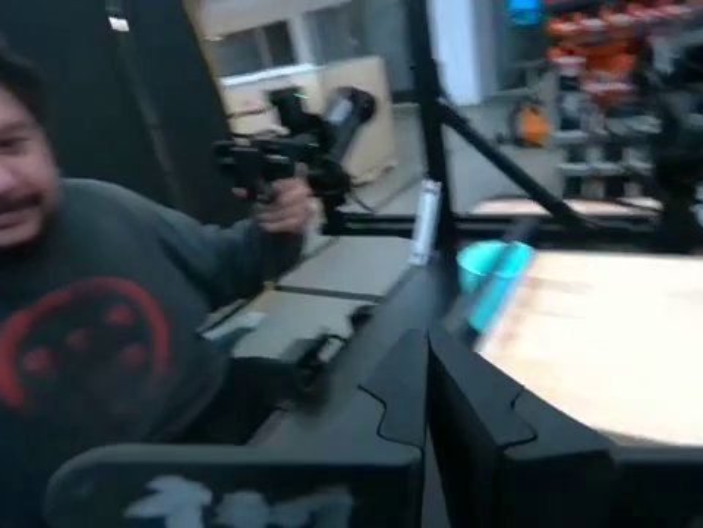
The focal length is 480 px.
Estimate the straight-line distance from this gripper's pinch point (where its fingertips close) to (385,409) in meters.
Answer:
0.04

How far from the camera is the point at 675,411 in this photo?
8.56 inches

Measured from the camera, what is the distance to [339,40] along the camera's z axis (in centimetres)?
432.6

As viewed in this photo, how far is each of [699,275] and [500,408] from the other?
1.099ft

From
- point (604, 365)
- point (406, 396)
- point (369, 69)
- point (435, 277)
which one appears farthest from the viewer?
point (369, 69)

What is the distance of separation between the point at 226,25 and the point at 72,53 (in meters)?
3.56

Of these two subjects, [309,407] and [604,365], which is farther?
[309,407]

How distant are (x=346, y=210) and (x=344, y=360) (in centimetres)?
46.3

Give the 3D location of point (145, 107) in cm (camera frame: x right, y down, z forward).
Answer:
(-52.5, -40.0, 123.3)

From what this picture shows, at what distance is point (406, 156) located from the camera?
13.538 feet

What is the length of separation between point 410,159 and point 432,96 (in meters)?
3.42

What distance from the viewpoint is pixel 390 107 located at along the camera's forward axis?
13.307 feet

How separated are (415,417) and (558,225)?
30.69 inches

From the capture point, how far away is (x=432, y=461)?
1.361ft

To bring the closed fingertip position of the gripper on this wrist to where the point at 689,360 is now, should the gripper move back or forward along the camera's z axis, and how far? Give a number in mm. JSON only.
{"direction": "forward", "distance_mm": 136}

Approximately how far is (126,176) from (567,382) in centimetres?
116.2

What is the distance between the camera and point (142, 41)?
1.25m

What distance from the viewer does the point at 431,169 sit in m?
0.82

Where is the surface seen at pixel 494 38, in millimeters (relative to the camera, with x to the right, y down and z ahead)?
(1376, -2162, 4454)

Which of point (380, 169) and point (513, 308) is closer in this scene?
point (513, 308)

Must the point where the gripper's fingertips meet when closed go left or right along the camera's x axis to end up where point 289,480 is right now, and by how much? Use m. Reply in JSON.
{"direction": "left", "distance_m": 0.021}

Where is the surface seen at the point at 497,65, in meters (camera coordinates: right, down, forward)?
(1.429, -1.942, 4.534)

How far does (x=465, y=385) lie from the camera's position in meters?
0.07

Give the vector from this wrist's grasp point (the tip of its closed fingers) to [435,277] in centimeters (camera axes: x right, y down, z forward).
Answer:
(11.3, 0.2, 60.9)

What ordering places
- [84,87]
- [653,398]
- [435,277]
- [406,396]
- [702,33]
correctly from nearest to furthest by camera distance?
[406,396], [653,398], [702,33], [435,277], [84,87]

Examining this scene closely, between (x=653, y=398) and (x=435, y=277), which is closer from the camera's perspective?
(x=653, y=398)

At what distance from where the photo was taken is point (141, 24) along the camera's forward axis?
124.7 centimetres
